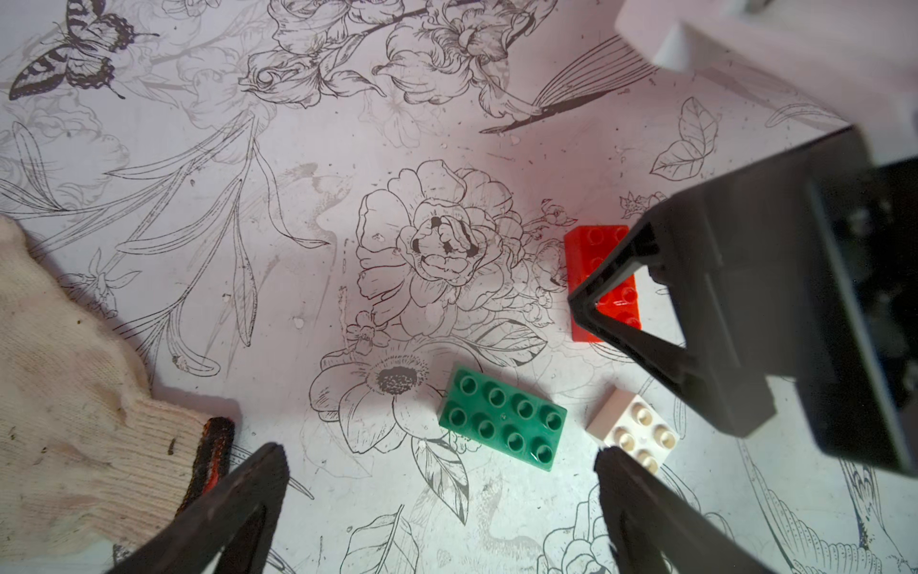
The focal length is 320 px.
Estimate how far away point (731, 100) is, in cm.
23.1
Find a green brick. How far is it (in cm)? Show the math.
Position in the image: (489, 411)
Edge pixels: (447, 394), (558, 440)
Size in pixels = sqrt((558 - 447)^2 + (440 - 394)^2) = 120 px
Actual size: about 6.4 cm
Depth = focal length * actual size / size in pixels = 320 * 6.4 / 120 = 17.1 cm
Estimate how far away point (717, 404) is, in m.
0.09
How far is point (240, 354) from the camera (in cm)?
18.7
